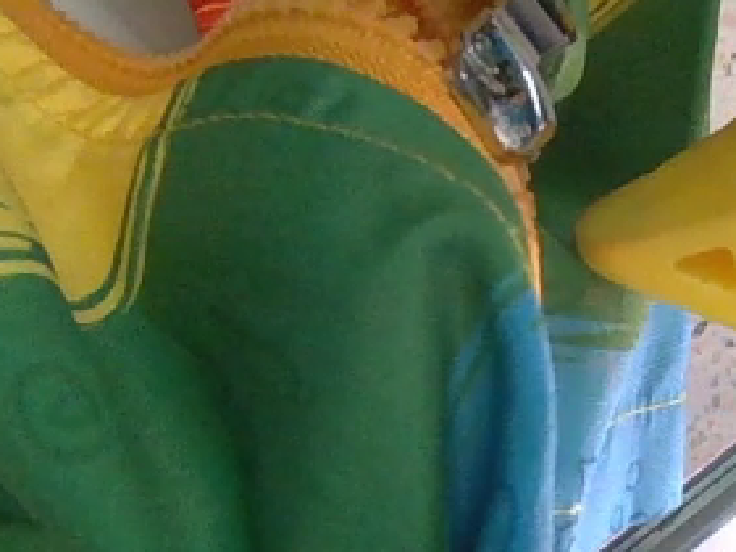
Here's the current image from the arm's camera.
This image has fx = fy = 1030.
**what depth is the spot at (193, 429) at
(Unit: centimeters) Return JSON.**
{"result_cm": 7.8}

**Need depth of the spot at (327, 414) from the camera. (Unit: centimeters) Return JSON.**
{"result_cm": 7.5}

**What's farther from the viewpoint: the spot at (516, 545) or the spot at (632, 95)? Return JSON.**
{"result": "spot at (632, 95)"}

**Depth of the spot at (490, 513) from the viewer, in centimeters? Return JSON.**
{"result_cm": 6.9}

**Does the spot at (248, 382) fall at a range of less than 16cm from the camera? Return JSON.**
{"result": true}

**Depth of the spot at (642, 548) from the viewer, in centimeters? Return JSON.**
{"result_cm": 23.3}

